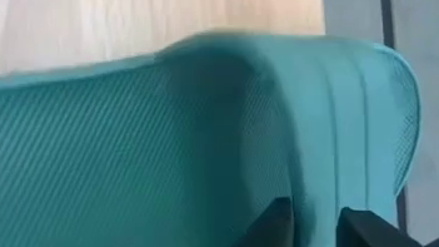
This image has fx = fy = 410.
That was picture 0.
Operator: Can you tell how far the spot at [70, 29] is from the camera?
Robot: Close to 14.4 centimeters.
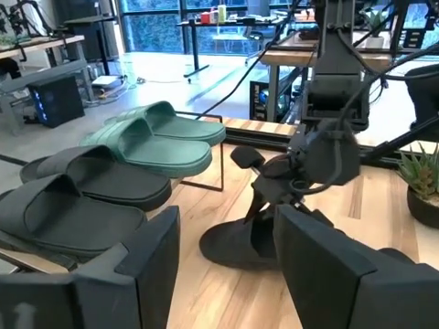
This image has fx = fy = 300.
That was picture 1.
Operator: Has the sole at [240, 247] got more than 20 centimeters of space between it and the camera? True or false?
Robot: true
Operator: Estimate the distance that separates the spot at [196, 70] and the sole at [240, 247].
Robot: That's roughly 459.4 centimeters.
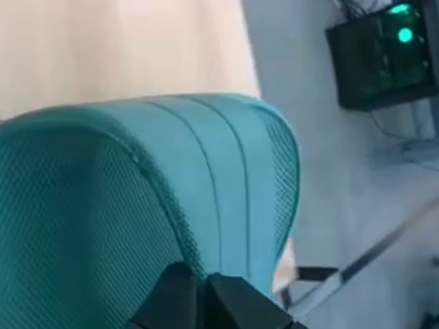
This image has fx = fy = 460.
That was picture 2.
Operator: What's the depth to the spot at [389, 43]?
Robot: Approximately 257.5 centimeters.
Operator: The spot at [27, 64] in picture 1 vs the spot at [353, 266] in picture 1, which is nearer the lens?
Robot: It's the spot at [353, 266] in picture 1.
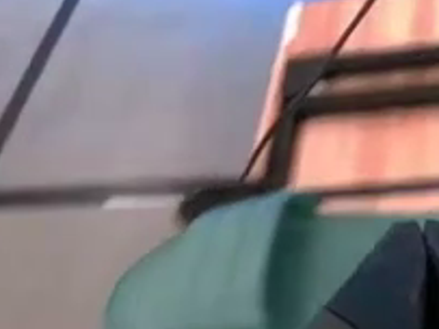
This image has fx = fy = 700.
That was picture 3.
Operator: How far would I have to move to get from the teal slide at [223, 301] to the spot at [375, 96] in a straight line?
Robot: Somewhere around 39.1 centimeters.
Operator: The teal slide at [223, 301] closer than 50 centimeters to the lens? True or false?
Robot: true
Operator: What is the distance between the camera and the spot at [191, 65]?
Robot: 223.4 centimeters.
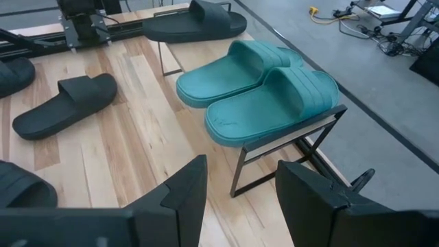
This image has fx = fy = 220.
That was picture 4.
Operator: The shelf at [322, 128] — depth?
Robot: It's about 39.2 centimeters away.
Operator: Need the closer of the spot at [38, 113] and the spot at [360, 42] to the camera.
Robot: Looks like the spot at [38, 113].
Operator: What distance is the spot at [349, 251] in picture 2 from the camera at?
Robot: 261.6 centimeters or so.
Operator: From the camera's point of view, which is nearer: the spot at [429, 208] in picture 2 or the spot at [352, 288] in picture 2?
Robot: Closer: the spot at [352, 288] in picture 2
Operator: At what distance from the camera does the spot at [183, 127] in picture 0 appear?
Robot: 13.5 centimeters, roughly.
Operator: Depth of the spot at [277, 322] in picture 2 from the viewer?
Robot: Depth: 7.4 centimeters.
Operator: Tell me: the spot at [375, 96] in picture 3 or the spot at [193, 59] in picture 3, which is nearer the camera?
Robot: The spot at [375, 96] in picture 3 is closer to the camera.
